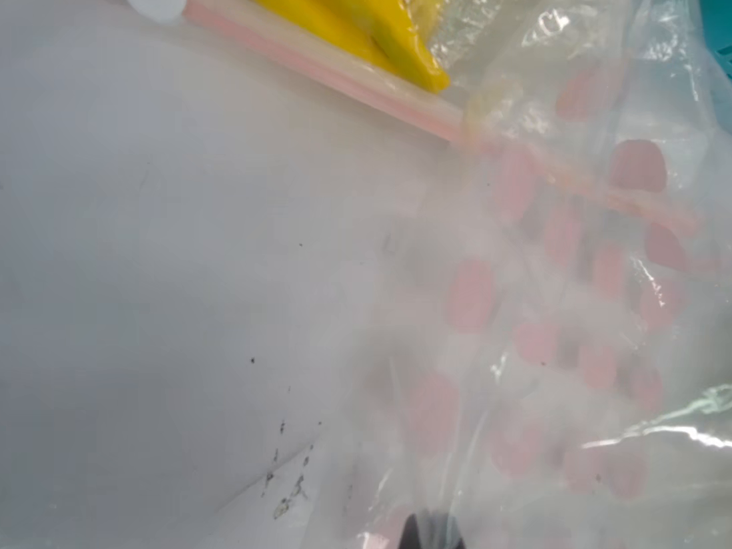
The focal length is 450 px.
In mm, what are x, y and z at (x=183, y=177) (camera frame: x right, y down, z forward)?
(-56, -28, 152)

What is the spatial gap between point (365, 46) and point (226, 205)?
6.6cm

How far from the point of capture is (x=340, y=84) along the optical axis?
0.148 meters

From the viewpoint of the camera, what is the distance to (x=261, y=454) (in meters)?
0.149

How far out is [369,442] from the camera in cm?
16.0

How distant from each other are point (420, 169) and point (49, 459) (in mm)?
143

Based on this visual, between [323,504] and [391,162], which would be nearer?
[323,504]

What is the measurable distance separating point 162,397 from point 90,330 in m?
0.026

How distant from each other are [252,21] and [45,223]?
78 millimetres

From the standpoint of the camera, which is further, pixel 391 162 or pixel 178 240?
pixel 391 162

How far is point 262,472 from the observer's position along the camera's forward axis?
148mm

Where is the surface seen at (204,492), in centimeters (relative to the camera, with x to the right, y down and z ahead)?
(-4.8, 6.2, 14.3)

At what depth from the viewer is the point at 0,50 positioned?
5.54 inches

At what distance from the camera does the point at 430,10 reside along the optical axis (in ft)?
0.485

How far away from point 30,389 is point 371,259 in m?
0.103

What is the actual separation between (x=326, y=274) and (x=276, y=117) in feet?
0.176

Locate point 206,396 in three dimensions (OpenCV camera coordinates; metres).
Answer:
(-0.048, 0.035, 0.146)

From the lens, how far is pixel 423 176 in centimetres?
17.7

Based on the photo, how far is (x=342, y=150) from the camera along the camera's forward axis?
169 mm

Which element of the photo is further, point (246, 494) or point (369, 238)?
point (369, 238)

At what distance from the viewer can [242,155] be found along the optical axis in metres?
0.158
